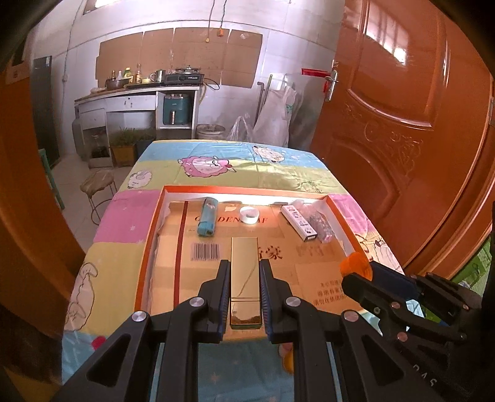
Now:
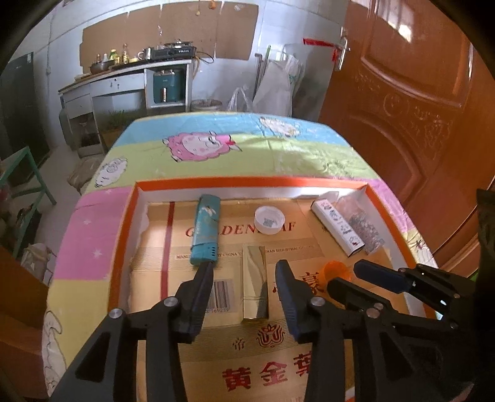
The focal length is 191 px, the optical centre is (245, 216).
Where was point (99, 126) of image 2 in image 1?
[110, 141]
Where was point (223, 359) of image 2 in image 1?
hidden
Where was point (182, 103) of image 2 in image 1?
[189, 126]
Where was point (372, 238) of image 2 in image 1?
[324, 230]
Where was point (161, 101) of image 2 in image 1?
[170, 123]
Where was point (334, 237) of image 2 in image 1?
[294, 228]
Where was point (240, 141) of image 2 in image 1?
[236, 164]
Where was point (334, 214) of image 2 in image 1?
[296, 214]
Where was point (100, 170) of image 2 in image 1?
[130, 177]
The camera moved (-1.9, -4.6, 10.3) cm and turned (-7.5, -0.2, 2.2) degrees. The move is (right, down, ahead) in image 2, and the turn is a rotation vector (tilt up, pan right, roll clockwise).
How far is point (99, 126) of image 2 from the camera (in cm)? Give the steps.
Same point in image 1: (110, 141)
Lens distortion: too large to triangulate
Depth ~ 114.5 cm
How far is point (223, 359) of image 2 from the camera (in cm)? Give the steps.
Same point in image 1: hidden, so can't triangulate
Depth ~ 10.8 cm
